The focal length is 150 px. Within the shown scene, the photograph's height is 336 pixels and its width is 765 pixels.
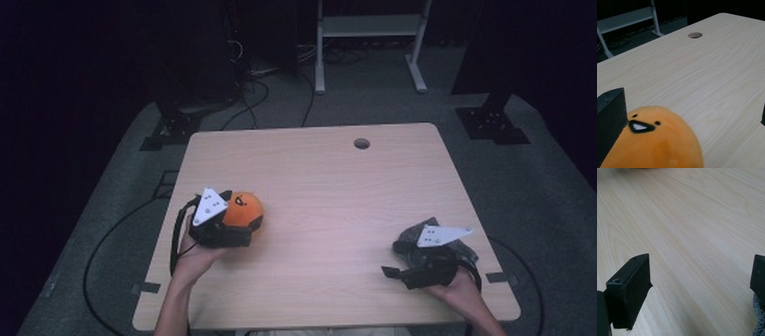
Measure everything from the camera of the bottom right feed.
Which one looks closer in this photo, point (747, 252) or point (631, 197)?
point (747, 252)

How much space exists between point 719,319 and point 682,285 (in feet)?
0.15

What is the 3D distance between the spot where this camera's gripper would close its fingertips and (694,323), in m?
0.06

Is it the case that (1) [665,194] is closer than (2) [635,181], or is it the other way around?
(1) [665,194]

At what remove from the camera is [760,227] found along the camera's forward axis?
18.4 cm

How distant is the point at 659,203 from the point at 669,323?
0.611 feet

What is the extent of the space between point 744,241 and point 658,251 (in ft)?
0.34

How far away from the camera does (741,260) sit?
0.16 metres

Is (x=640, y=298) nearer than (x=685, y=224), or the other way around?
(x=640, y=298)

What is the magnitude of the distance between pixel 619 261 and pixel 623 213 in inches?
3.94

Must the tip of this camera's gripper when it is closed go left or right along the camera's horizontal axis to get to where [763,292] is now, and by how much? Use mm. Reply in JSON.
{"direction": "right", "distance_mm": 35}

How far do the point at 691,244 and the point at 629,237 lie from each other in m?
0.09

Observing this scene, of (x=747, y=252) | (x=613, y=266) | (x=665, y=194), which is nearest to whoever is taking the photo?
(x=747, y=252)

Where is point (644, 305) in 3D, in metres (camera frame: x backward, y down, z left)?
(-0.148, 0.052, 0.035)

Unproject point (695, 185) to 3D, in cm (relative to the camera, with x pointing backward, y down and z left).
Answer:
(-26.7, -11.8, -2.5)

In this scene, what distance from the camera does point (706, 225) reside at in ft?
0.66

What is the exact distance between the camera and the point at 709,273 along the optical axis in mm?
157

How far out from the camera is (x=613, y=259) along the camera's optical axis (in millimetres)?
192

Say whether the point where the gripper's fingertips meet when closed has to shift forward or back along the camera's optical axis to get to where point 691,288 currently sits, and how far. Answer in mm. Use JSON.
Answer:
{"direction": "forward", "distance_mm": 39}

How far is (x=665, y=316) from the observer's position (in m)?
0.14

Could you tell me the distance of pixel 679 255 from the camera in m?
0.18

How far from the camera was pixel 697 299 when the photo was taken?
14.3 centimetres

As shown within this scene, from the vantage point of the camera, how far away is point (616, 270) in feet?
0.59

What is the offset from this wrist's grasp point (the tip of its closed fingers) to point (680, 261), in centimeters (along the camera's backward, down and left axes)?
(-6.1, 0.4, 1.3)

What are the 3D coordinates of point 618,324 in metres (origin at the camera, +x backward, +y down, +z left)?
(-0.071, 0.033, 0.029)

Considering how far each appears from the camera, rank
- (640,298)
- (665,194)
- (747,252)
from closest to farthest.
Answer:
(640,298), (747,252), (665,194)

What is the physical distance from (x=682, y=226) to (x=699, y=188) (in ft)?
0.31
